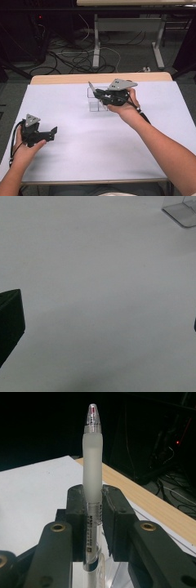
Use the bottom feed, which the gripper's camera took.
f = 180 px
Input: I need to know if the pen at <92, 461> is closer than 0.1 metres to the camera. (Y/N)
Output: Y
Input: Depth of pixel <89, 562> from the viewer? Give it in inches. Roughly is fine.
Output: 4 inches
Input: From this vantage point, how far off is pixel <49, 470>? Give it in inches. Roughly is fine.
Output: 19 inches
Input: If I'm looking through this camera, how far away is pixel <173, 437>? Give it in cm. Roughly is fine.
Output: 183 centimetres
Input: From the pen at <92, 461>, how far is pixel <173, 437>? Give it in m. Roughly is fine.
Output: 1.97 metres
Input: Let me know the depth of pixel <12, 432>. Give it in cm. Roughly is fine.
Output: 100 centimetres
